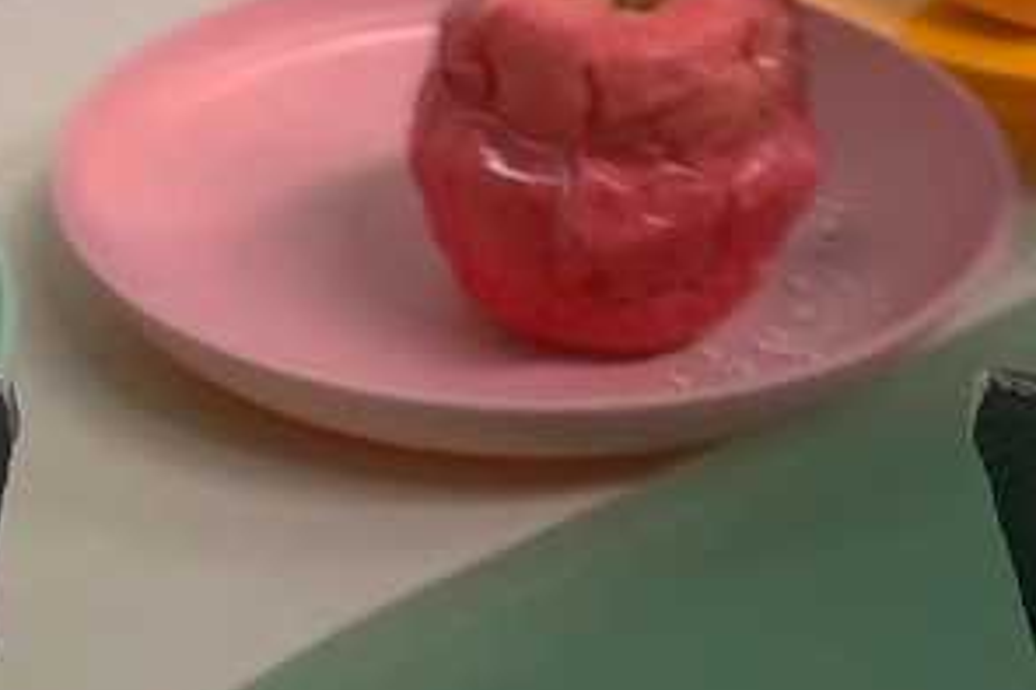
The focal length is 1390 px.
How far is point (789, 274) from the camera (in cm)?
27.6
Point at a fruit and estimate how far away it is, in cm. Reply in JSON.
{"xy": [614, 155], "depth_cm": 23.1}
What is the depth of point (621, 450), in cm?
22.2
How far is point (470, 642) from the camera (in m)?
0.20
